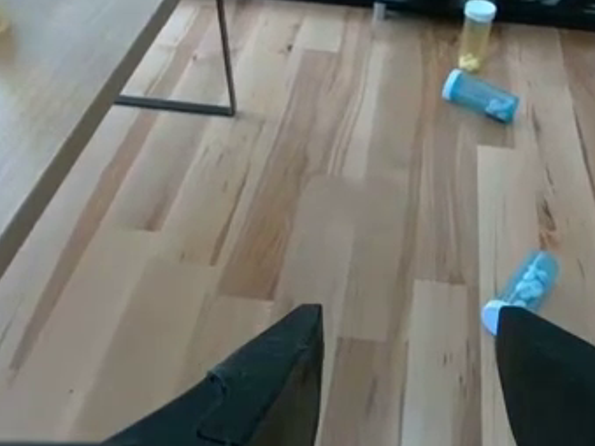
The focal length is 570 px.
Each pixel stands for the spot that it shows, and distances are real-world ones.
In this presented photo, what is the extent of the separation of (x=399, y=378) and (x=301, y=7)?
430 mm

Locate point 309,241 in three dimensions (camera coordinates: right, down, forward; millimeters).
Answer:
(10, 13, 398)

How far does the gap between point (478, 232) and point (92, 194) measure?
28.2cm

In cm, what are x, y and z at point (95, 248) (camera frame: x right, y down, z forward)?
(-13.4, 1.7, 40.3)

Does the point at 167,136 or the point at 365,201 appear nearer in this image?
the point at 365,201

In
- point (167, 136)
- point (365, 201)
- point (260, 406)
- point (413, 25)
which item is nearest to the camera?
point (260, 406)

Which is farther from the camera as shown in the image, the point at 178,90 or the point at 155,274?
the point at 178,90

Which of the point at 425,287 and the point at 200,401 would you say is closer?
the point at 200,401

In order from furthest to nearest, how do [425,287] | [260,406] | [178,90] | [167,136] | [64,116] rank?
[178,90] → [167,136] → [425,287] → [64,116] → [260,406]

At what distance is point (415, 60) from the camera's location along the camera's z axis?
541mm

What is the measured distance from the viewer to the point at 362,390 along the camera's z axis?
323mm

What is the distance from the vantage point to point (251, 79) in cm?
52.5

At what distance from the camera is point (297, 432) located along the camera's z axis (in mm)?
80

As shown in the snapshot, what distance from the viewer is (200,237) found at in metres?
0.41

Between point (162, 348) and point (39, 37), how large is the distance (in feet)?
0.59

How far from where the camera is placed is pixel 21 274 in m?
0.39

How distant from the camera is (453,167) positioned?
0.44 metres

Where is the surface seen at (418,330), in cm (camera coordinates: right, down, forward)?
(7.6, 6.7, 34.6)

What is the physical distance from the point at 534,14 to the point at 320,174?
12.57 inches

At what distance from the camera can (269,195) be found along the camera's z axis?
0.43m

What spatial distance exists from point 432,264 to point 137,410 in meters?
0.20

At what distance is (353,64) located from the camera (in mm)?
539
